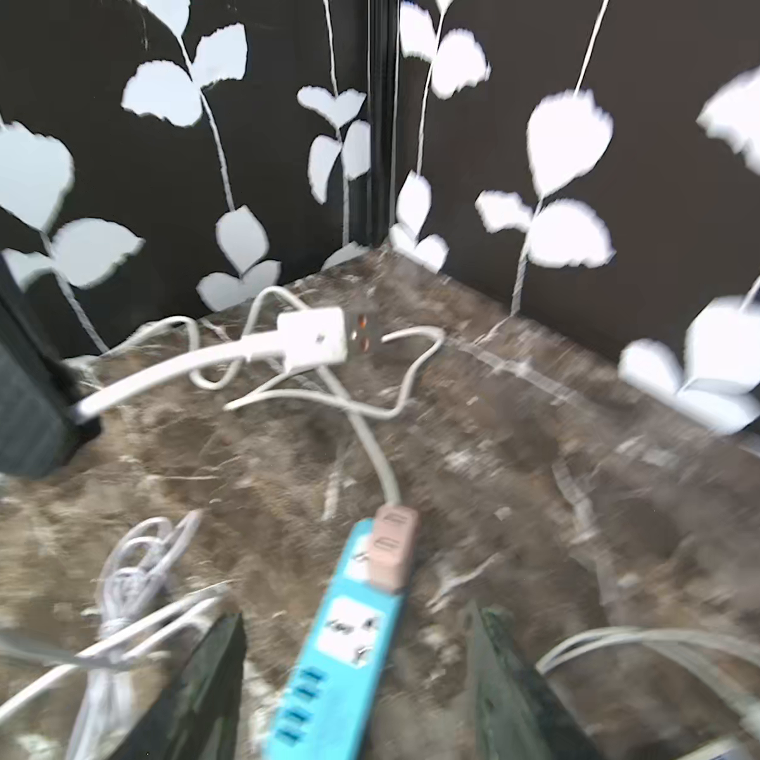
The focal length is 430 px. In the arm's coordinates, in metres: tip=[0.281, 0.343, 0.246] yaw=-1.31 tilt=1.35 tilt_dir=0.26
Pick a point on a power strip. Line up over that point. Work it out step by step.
Power strip: at (334, 679)
Going straight down, the gripper lands: below the picture
Error right in the picture ≈ -0.009 m
Error up in the picture ≈ 0.058 m
Picture right, in the arm's axes = (cos(yaw), sin(yaw)) = (cos(-1.31), sin(-1.31)) = (0.258, -0.966)
Picture up, in the arm's axes = (-sin(yaw), cos(yaw)) = (0.966, 0.258)
Move = error right × picture right + error up × picture up = -0.009 × (0.258, -0.966) + 0.058 × (0.966, 0.258) = (0.054, 0.024) m
Target = tip + move = (0.281, 0.343) + (0.054, 0.024) = (0.335, 0.367) m
Length of the move = √(0.054² + 0.024²) = 0.059 m
Lined up to begin with (within 0.02 m)? 0.059 ≥ 0.02, so no
